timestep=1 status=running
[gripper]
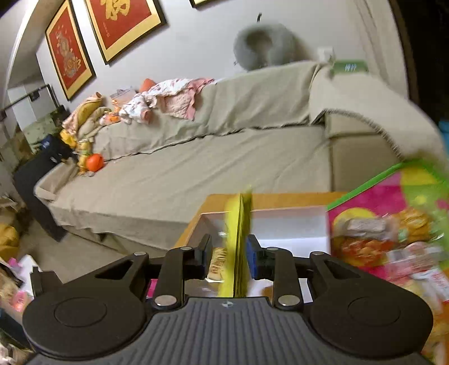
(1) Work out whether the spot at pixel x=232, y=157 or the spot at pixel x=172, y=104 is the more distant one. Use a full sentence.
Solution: Of the two, the spot at pixel x=232, y=157 and the spot at pixel x=172, y=104, the farther is the spot at pixel x=172, y=104.
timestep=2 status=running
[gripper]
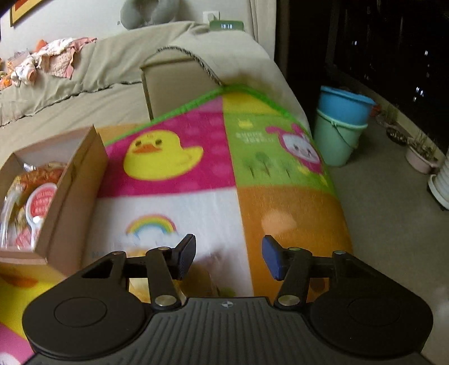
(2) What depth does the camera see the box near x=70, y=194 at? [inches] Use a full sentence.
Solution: Seen from the camera, the box near x=70, y=194 lies at a depth of 6.5 in.
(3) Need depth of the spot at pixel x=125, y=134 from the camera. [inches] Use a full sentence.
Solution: The depth of the spot at pixel x=125, y=134 is 12.8 in.
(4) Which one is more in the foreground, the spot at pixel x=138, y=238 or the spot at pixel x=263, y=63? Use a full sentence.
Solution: The spot at pixel x=138, y=238 and the spot at pixel x=263, y=63 differ in depth, and the closer of them is the spot at pixel x=138, y=238.
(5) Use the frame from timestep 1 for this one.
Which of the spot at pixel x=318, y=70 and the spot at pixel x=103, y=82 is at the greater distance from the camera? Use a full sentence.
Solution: Depth comparison of the spot at pixel x=318, y=70 and the spot at pixel x=103, y=82: the farther is the spot at pixel x=103, y=82.
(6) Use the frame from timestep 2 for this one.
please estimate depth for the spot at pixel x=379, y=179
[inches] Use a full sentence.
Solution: The spot at pixel x=379, y=179 sits 40.3 in from the camera.
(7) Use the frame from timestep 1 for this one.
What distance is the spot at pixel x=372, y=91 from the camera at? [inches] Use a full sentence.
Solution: From where the picture was taken, the spot at pixel x=372, y=91 is about 16.4 in away.
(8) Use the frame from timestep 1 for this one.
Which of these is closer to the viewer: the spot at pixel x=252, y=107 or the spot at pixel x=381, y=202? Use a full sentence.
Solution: When the spot at pixel x=252, y=107 and the spot at pixel x=381, y=202 are compared by distance to the camera, the closer is the spot at pixel x=381, y=202.
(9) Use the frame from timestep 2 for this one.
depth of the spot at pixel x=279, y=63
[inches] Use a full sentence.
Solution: By my estimate, the spot at pixel x=279, y=63 is 23.4 in from the camera.
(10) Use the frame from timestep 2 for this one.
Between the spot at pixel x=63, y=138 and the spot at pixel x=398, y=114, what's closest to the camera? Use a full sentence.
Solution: Measured from the camera, the closer of the spot at pixel x=63, y=138 and the spot at pixel x=398, y=114 is the spot at pixel x=63, y=138.
